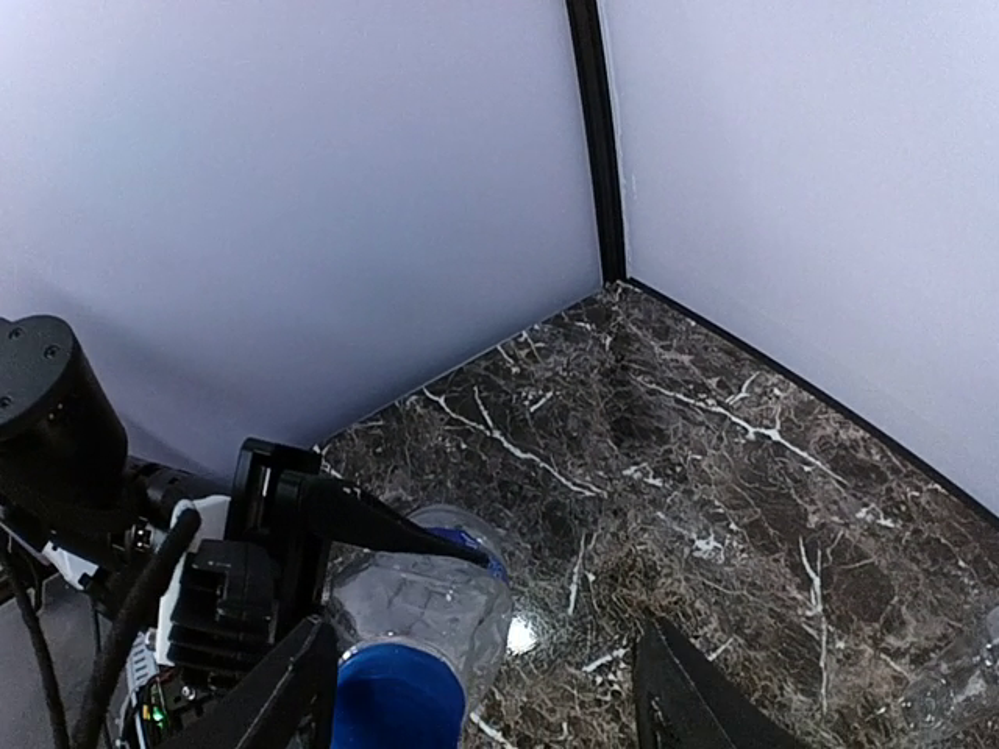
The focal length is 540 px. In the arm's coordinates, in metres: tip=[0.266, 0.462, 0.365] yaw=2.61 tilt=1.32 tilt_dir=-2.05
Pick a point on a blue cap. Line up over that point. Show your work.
Blue cap: at (400, 698)
Spot straight below the gripper: below the image
Offset right in the image ≈ -0.020 m
Offset up in the image ≈ -0.008 m (measured in the arm's xy plane; from this camera angle, the point appears above the landing spot)
Image right, in the arm's axes = (cos(yaw), sin(yaw)) = (cos(2.61), sin(2.61)) = (-0.862, 0.507)
Image up, in the arm's axes = (-sin(yaw), cos(yaw)) = (-0.507, -0.862)
Move = offset right · image right + offset up · image up = -0.020 · (-0.862, 0.507) + (-0.008) · (-0.507, -0.862) = (0.021, -0.003) m
Goal = tip + move = (0.266, 0.462) + (0.021, -0.003) = (0.287, 0.459) m
Distance to move = √(0.021² + (-0.003)²) = 0.021 m
Lined up before the move (within 0.02 m)? 0.021 ≥ 0.02, so no
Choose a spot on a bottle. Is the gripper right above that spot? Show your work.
Bottle: at (456, 604)
Spot straight below the gripper: below the image
Offset right in the image ≈ -0.020 m
Offset up in the image ≈ 0.036 m
Image right, in the arm's axes = (cos(yaw), sin(yaw)) = (cos(2.61), sin(2.61)) = (-0.862, 0.507)
Image up, in the arm's axes = (-sin(yaw), cos(yaw)) = (-0.507, -0.862)
Move = offset right · image right + offset up · image up = -0.020 · (-0.862, 0.507) + 0.036 · (-0.507, -0.862) = (-0.001, -0.041) m
Goal = tip + move = (0.266, 0.462) + (-0.001, -0.041) = (0.265, 0.421) m
Distance to move = √((-0.001)² + (-0.041)²) = 0.041 m
Lined up (within 0.02 m)? 0.041 ≥ 0.02, so no
